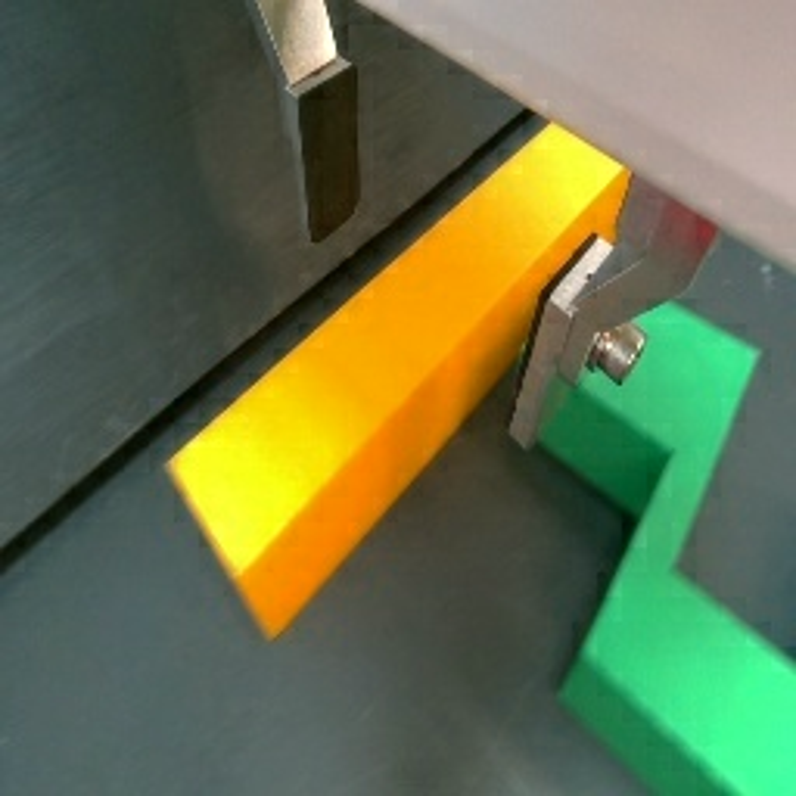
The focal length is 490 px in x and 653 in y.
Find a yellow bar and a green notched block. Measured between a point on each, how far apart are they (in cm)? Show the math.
Yellow bar: pixel (303, 464), depth: about 13.4 cm
Green notched block: pixel (676, 685), depth: about 10.8 cm
Offset across the image: about 9.5 cm
Depth offset = 13.4 - 10.8 = 2.6 cm
Total distance = sqrt(offset across the image^2 + depth offset^2) = sqrt(9.5^2 + 2.6^2) = 9.8 cm
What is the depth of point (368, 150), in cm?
22.6
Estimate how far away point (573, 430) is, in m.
0.16
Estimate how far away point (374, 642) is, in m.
0.15
